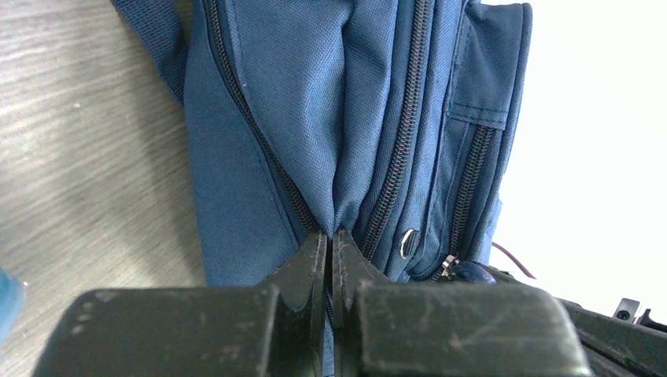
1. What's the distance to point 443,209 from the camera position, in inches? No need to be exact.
Somewhere near 6 in.
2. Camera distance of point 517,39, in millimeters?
154 mm, roughly.
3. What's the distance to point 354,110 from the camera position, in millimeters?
Point 354,110 sits about 133 mm away.
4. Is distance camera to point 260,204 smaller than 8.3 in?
yes
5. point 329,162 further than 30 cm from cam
no
